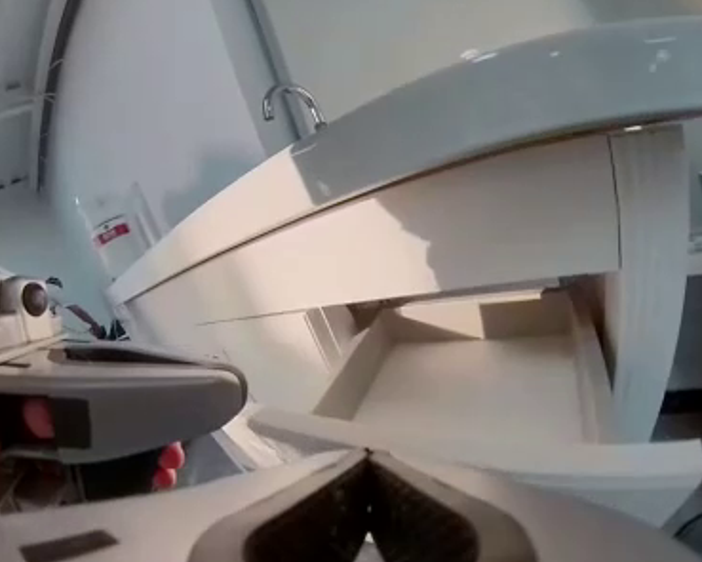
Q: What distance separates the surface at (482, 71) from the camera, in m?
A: Approximately 0.120m
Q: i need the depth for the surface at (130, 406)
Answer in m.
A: Approximately 0.083m
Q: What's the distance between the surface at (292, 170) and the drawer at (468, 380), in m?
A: Approximately 0.266m
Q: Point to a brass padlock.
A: Not in this picture
